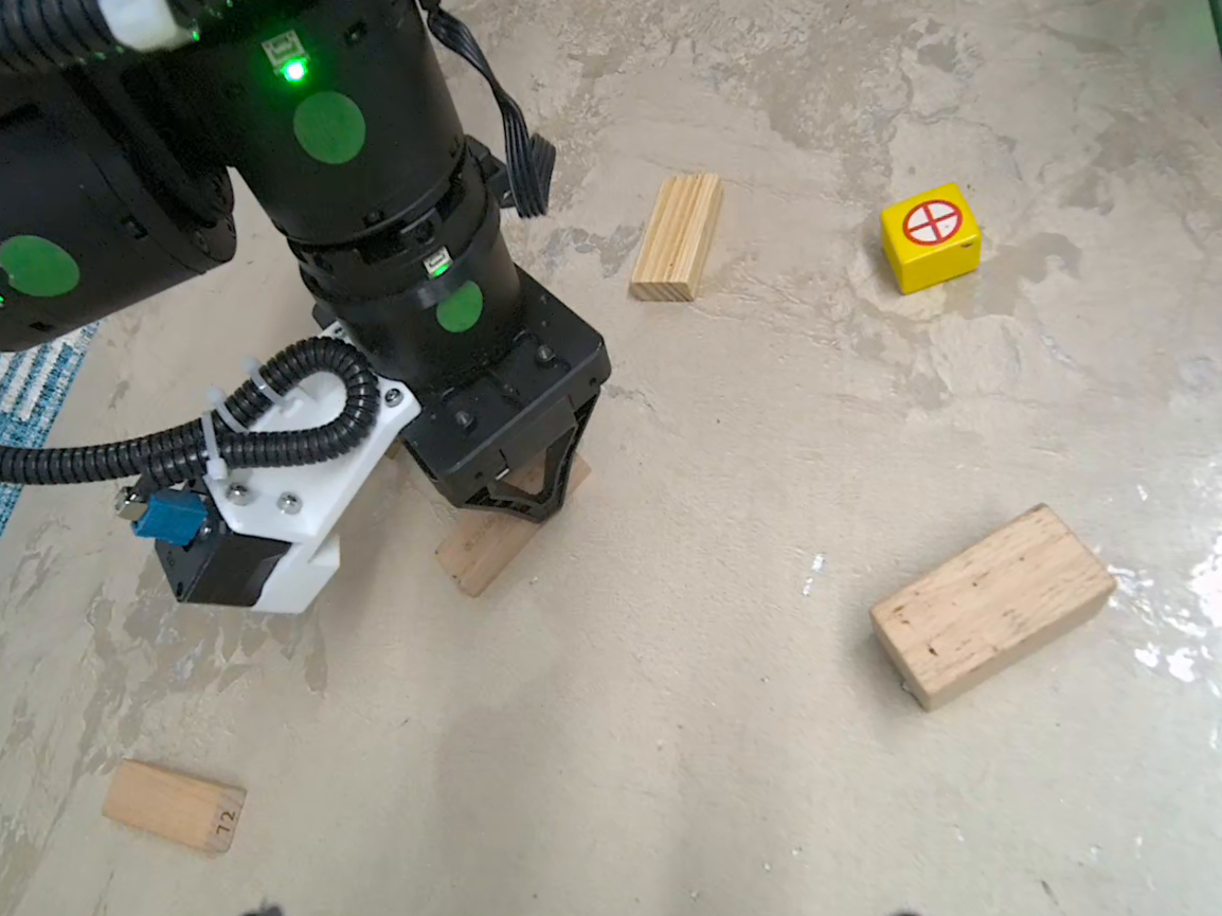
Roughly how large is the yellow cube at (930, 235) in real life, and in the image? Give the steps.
Physical size ≈ 3.3 cm
Edge pixels: (916, 198), (948, 280)
Size in pixels = sqrt((948 - 916)^2 + (280 - 198)^2) = 88 px
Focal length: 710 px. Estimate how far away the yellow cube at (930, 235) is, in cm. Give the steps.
Distance = focal length * physical size / size in pixels = 710 * 3.3 / 88 = 26.6 cm
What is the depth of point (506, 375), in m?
0.22
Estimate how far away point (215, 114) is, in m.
0.16
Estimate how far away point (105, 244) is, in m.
0.16
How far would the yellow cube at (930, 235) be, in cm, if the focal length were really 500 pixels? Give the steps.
Distance = focal length * physical size / size in pixels = 500 * 3.3 / 88 = 18.8 cm
